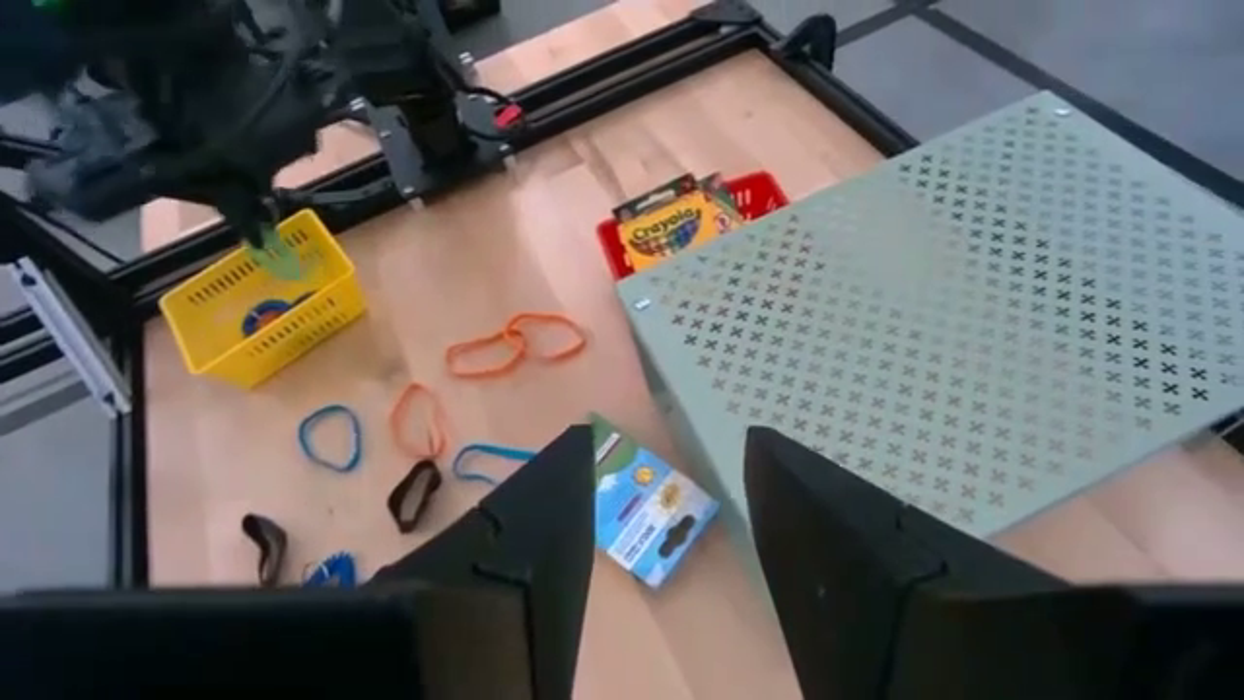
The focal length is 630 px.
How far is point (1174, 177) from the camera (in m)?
0.36
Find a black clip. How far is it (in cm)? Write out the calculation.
Position in the image: (413, 492)
Edge pixels: (396, 522), (431, 462)
Span in pixels = sqrt((431 - 396)**2 + (522 - 462)**2) = 69 px
Real span ~ 4.9 cm
Distance = focal length * real span / span in pixels = 630 * 4.9 / 69 = 44.7 cm
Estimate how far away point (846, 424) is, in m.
0.31
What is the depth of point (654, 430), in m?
0.48
